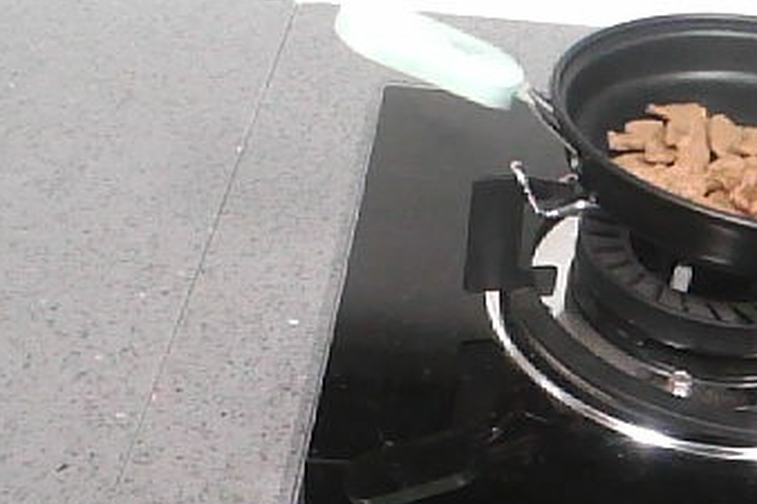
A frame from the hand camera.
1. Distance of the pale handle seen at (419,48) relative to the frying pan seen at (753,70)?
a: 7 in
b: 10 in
a
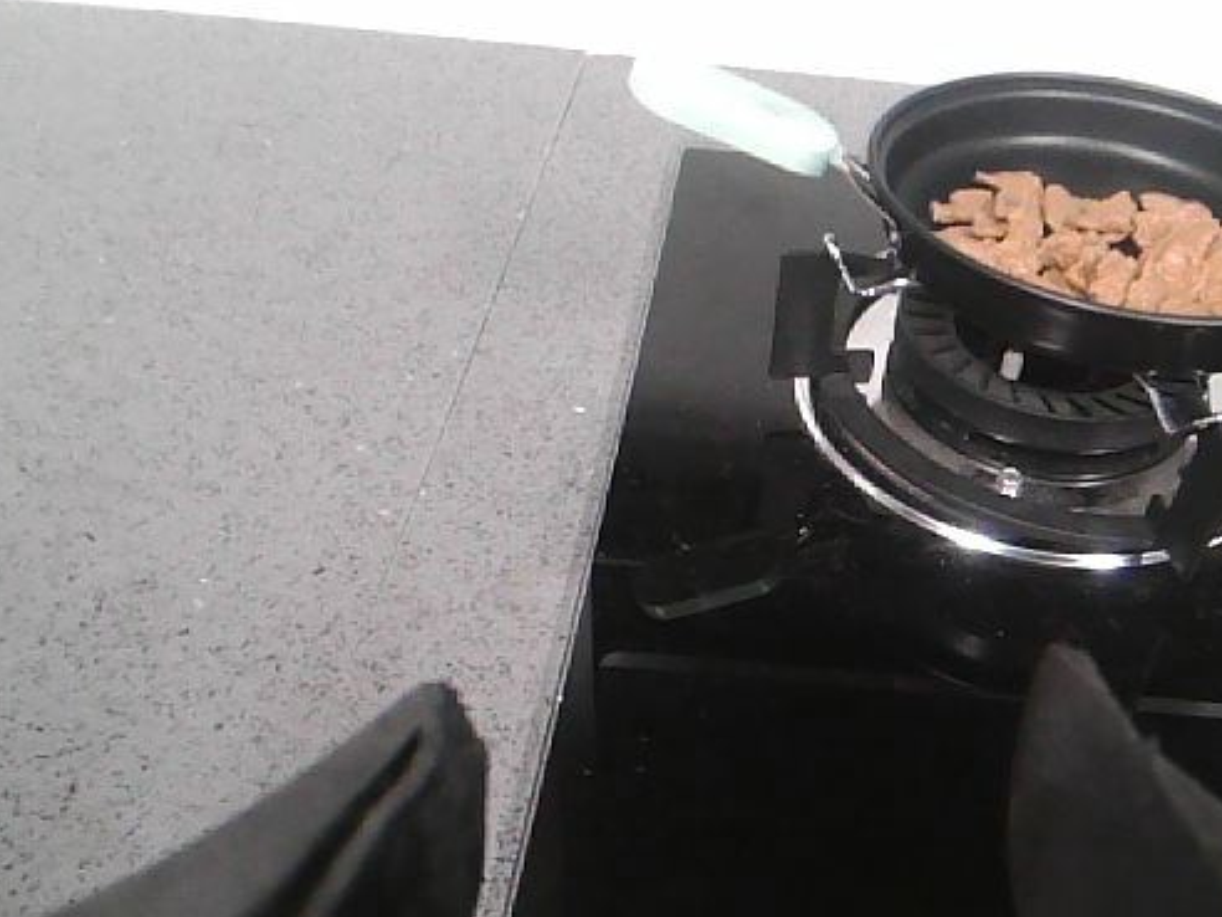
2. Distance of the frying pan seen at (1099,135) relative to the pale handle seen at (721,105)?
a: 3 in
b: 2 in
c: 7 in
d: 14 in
c
